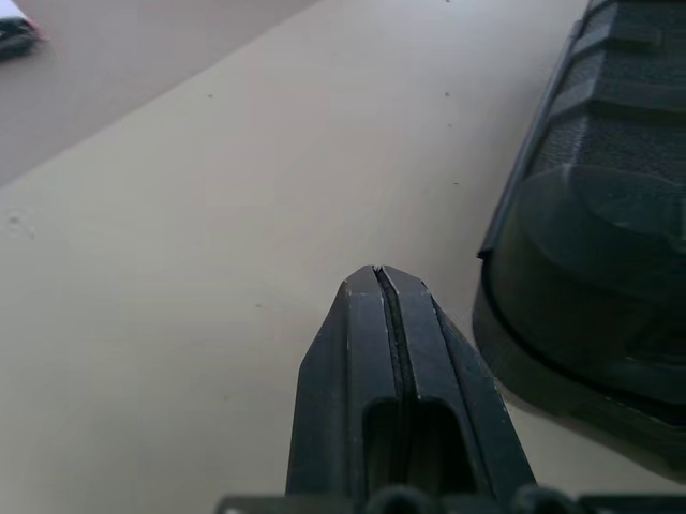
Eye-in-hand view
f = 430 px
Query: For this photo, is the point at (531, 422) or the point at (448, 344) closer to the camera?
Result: point at (448, 344)
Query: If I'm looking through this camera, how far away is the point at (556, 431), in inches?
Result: 5.1
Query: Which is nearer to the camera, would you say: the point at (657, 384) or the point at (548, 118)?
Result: point at (657, 384)
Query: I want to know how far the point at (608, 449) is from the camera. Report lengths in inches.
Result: 5.0
